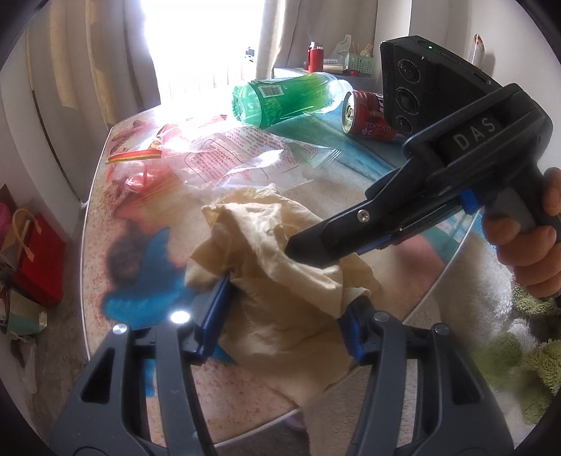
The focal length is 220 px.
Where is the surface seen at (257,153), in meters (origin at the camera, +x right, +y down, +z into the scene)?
(-0.022, -0.064, 0.187)

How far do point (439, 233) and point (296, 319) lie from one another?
152mm

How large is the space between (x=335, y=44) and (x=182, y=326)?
5.139ft

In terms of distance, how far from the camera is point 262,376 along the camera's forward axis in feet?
0.30

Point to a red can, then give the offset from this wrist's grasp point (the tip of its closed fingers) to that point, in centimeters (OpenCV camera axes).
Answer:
[368,116], offset (10.3, -16.3, 8.9)

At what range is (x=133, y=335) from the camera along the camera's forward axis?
6.3 cm

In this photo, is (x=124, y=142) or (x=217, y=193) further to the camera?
(x=124, y=142)

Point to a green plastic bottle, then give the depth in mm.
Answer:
(288, 98), 236 mm

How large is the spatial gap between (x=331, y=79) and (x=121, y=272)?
0.35 meters

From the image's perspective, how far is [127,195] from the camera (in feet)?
0.60

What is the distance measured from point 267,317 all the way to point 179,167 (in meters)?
0.15

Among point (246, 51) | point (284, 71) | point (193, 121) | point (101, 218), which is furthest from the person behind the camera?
point (246, 51)

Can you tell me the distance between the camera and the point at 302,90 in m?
0.25

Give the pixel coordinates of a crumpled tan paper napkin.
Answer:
(281, 281)

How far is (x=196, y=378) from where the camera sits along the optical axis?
88mm

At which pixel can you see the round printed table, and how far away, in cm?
(351, 189), 19.0 cm

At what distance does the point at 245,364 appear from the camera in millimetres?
96

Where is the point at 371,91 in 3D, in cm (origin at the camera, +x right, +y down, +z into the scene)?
(58.0, -85.2, 111.7)

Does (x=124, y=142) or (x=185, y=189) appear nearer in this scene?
(x=185, y=189)

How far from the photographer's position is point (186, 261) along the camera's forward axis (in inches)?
5.42

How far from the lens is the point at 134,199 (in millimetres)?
179
